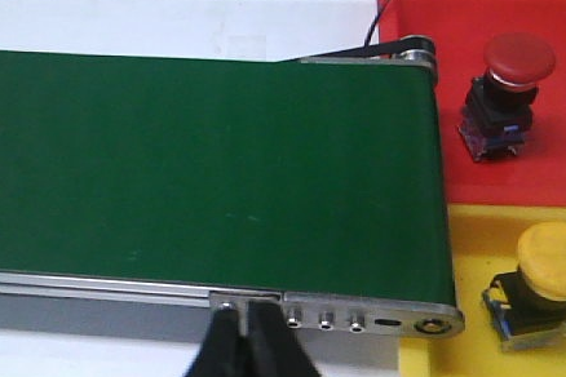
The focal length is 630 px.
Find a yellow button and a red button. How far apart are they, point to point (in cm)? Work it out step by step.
Yellow button: pixel (562, 262), depth: about 28.0 cm
Red button: pixel (520, 58), depth: about 35.5 cm
Gap in the image plane: about 10.5 cm
Depth gap = 35.5 - 28.0 = 7.5 cm
Distance = sqrt(gap in the image plane^2 + depth gap^2) = sqrt(10.5^2 + 7.5^2) = 12.9 cm
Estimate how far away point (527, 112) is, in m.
0.378
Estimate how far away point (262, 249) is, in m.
0.301
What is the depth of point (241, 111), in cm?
35.3
